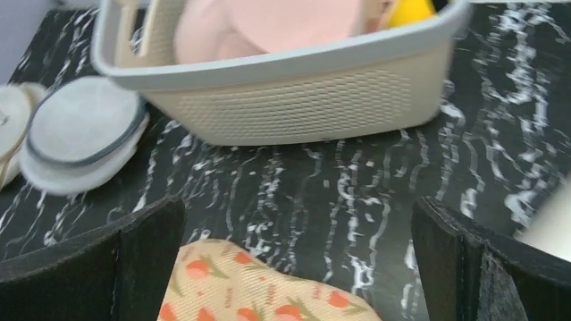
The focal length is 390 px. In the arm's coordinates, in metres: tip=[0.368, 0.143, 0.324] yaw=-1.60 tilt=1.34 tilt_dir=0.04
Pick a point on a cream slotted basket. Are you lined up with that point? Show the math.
Cream slotted basket: at (357, 86)
Going straight down, the gripper lands at: (381, 295)
Gap right in the picture ~ 0.006 m, after correcting for the viewing angle (in raw pixels, the point is left of the landing spot)
Gap up in the picture ~ 0.181 m
Picture right, in the arm's axes = (cos(yaw), sin(yaw)) = (cos(-1.60), sin(-1.60)) = (-0.029, -1.000)
Picture up, in the arm's axes = (-sin(yaw), cos(yaw)) = (1.000, -0.029)
Move = gap right * picture right + gap up * picture up = 0.006 * (-0.029, -1.000) + 0.181 * (1.000, -0.029) = (0.181, -0.011) m
Target = tip + move = (0.368, 0.143) + (0.181, -0.011) = (0.549, 0.132) m
Distance to move = sqrt(0.181**2 + (-0.011)**2) = 0.181 m
Lined up (within 0.02 m)? 0.181 >= 0.02, so no
